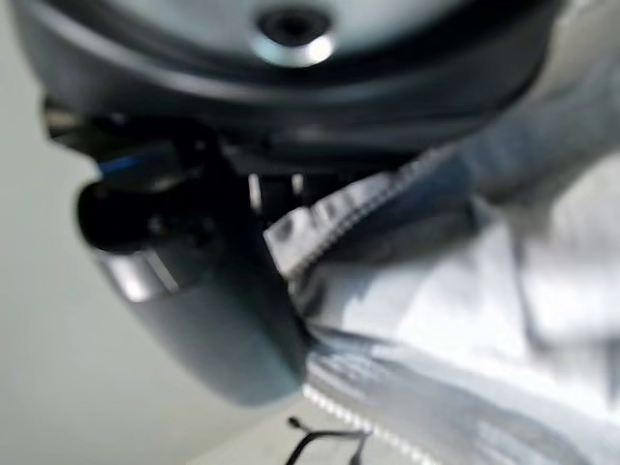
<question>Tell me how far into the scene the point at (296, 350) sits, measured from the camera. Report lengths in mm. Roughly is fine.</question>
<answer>Around 91mm</answer>
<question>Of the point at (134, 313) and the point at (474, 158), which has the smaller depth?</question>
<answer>The point at (134, 313)</answer>
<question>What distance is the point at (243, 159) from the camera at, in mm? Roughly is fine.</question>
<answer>Around 68mm</answer>
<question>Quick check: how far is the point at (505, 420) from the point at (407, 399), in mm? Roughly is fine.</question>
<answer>Around 26mm</answer>
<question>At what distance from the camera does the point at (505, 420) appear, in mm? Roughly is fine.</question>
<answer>Around 80mm</answer>
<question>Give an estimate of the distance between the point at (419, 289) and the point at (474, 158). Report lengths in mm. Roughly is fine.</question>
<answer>Around 48mm</answer>
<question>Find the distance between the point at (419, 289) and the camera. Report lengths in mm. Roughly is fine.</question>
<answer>Around 92mm</answer>
